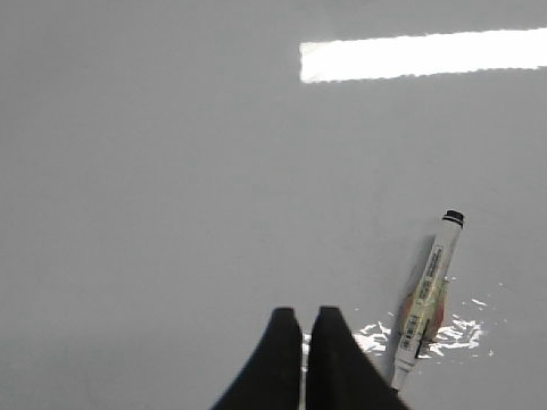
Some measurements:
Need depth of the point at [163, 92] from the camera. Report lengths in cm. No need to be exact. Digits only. 44
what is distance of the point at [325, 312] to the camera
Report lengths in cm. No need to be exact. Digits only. 11
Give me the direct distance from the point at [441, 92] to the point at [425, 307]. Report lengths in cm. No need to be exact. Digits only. 18
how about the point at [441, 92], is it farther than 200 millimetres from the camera Yep.
